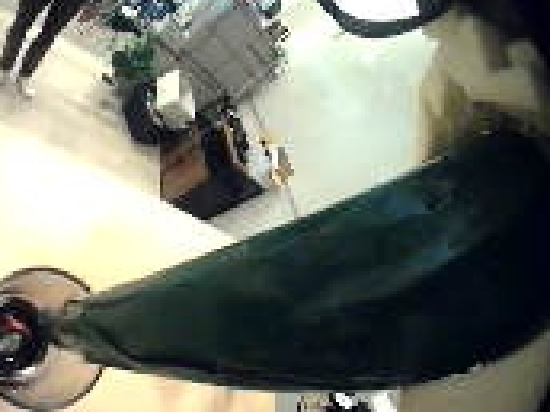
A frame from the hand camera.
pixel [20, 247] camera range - 23.9 cm.
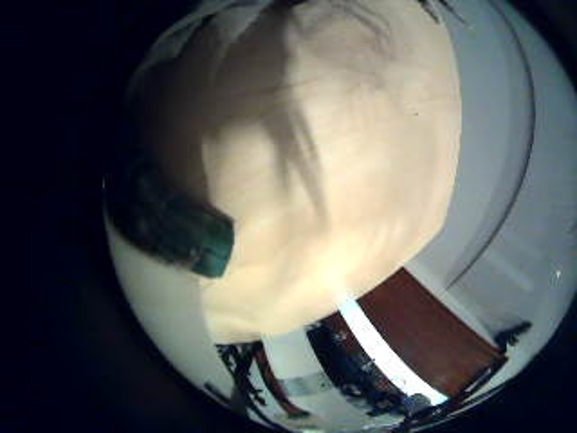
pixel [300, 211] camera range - 6.5 cm.
